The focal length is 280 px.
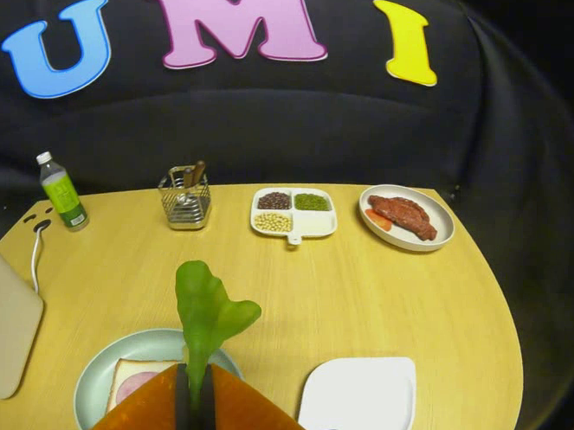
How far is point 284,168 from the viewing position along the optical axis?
2.315ft

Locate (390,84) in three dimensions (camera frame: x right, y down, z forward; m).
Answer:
(0.278, -0.364, 0.591)

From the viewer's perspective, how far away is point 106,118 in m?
0.560

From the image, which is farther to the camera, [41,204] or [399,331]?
[41,204]

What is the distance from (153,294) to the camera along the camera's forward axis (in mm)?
374

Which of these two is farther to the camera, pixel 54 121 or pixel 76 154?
pixel 76 154

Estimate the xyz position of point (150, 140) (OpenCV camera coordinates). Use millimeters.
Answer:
(-316, -221, 617)

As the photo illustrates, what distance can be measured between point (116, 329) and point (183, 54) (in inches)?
24.59

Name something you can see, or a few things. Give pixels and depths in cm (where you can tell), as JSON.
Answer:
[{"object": "bread slice", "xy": [132, 379], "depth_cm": 22.1}, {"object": "plate", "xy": [95, 370], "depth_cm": 22.7}, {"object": "white tray", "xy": [359, 401], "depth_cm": 24.8}, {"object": "greens", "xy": [208, 315]}]

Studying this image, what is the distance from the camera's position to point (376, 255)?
45.8 cm

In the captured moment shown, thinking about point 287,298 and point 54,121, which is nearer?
point 287,298

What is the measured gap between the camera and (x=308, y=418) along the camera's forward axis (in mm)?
229

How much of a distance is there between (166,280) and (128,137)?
0.449m

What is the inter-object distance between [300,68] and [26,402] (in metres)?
0.858

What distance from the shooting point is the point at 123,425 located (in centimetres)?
5.9

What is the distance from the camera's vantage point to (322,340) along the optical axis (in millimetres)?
324

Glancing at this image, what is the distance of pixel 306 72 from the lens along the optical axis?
562mm

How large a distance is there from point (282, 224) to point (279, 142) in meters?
0.270
